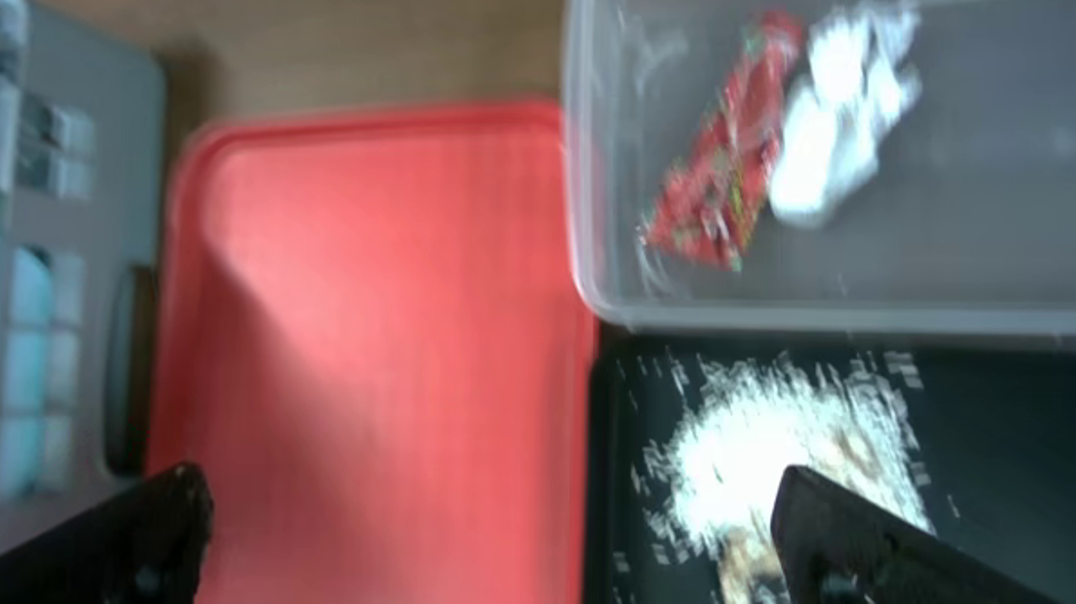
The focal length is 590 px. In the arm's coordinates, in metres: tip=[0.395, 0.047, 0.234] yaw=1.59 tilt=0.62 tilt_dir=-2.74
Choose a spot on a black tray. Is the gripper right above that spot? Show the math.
Black tray: pixel (993, 404)
Where the gripper would land: (603, 400)
Error right in the picture ≈ 0.182 m
Error up in the picture ≈ 0.002 m
Picture right, in the arm's axes = (cos(yaw), sin(yaw)) = (cos(1.59), sin(1.59)) = (-0.019, 1.000)
Picture up, in the arm's axes = (-sin(yaw), cos(yaw)) = (-1.000, -0.019)
Move = error right × picture right + error up × picture up = 0.182 × (-0.019, 1.000) + 0.002 × (-1.000, -0.019) = (-0.005, 0.182) m
New position = tip + move = (0.395, 0.047) + (-0.005, 0.182) = (0.390, 0.229) m
Length of the move = √((-0.005)² + 0.182²) = 0.182 m
Lined up (within 0.02 m)? 0.182 ≥ 0.02, so no
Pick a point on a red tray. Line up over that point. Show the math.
Red tray: pixel (378, 322)
Where the gripper would land: (603, 400)
Error right in the picture ≈ -0.140 m
Error up in the picture ≈ 0.044 m
Picture right, in the arm's axes = (cos(yaw), sin(yaw)) = (cos(1.59), sin(1.59)) = (-0.019, 1.000)
Picture up, in the arm's axes = (-sin(yaw), cos(yaw)) = (-1.000, -0.019)
Move = error right × picture right + error up × picture up = -0.140 × (-0.019, 1.000) + 0.044 × (-1.000, -0.019) = (-0.041, -0.141) m
New position = tip + move = (0.395, 0.047) + (-0.041, -0.141) = (0.354, -0.094) m
Length of the move = √((-0.041)² + (-0.141)²) = 0.147 m
Lined up before the move (within 0.02 m)? 0.147 ≥ 0.02, so no
